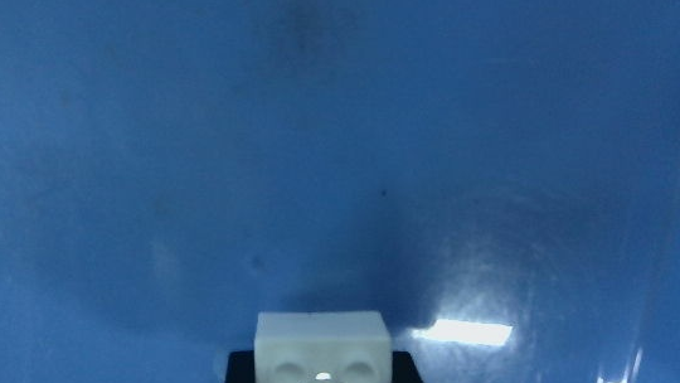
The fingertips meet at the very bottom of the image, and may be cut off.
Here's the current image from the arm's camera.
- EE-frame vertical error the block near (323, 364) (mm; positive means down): -14
